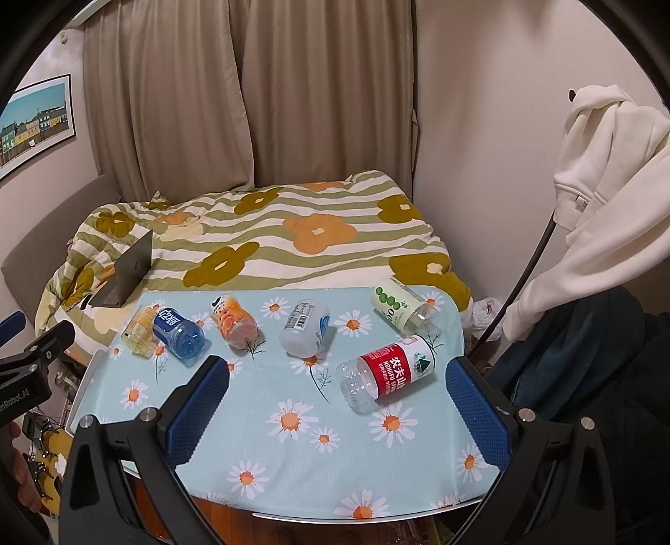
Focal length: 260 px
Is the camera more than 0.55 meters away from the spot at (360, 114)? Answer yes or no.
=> yes
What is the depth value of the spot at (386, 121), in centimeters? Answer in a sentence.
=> From the viewpoint of this photo, the spot at (386, 121) is 130.3 centimeters away.
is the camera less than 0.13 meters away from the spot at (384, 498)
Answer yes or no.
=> no
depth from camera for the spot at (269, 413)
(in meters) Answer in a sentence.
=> The spot at (269, 413) sits 0.314 meters from the camera.
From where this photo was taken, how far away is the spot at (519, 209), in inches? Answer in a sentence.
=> The camera sees the spot at (519, 209) at a depth of 24.2 inches.
